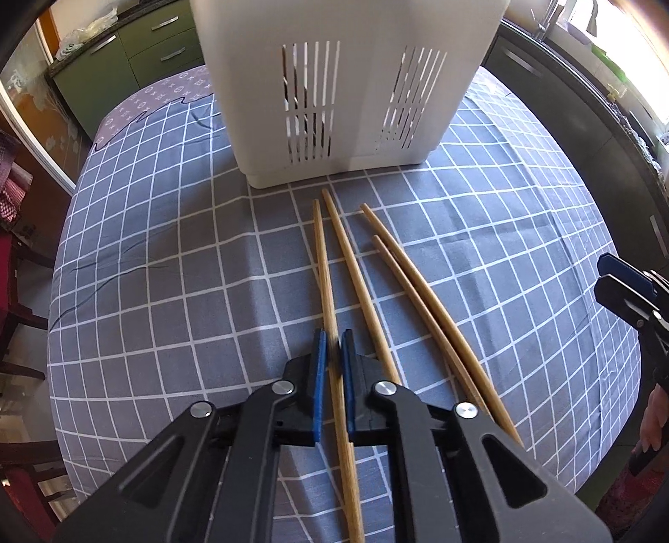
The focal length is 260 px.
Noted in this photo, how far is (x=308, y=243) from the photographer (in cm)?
14.8

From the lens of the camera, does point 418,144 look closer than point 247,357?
No

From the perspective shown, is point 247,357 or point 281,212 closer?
point 247,357

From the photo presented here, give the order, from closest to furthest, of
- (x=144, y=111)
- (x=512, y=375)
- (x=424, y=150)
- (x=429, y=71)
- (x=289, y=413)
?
(x=289, y=413) < (x=429, y=71) < (x=512, y=375) < (x=424, y=150) < (x=144, y=111)

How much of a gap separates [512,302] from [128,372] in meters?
0.25

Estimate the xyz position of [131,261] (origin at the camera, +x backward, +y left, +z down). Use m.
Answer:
(-0.136, 0.136, -0.007)

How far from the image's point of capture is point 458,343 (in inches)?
5.09

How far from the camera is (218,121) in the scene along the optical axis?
18.3 cm

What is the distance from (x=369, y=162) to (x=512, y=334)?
0.483ft

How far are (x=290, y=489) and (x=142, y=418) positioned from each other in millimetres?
95

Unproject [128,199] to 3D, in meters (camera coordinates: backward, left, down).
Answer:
(-0.152, 0.162, -0.058)

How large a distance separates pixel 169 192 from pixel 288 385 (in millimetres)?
160

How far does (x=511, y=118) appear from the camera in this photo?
0.23m

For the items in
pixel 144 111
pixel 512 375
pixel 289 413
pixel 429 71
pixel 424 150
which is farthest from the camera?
pixel 144 111

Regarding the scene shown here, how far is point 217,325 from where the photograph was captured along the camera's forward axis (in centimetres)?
12.8

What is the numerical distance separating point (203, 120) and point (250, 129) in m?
0.13

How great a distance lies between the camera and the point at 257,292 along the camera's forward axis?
13.6cm

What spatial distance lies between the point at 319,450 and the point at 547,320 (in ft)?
0.58

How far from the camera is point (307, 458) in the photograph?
0.352 ft

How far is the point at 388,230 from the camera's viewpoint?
154 millimetres

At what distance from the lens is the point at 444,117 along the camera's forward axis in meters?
0.13

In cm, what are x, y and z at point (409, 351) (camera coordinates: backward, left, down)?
(-13.1, -4.0, 4.3)
